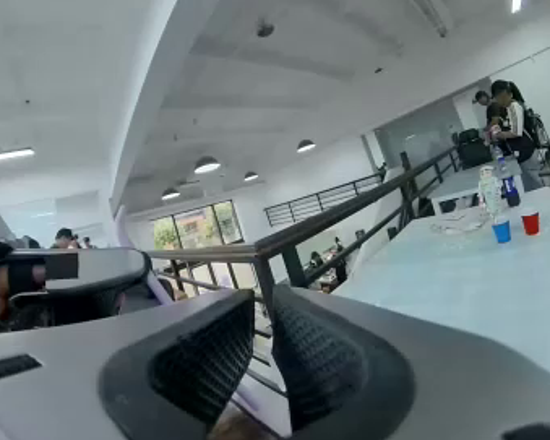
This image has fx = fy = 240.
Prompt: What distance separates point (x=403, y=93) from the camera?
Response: It's 5.21 meters away.

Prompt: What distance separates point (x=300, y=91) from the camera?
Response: It's 5.62 meters away.

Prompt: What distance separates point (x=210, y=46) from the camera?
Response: It's 3.03 meters away.

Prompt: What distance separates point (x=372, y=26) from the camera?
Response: It's 3.56 meters away.

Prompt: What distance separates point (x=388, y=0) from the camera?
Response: It's 2.85 meters away.

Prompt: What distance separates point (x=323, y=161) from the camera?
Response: It's 6.80 meters away.

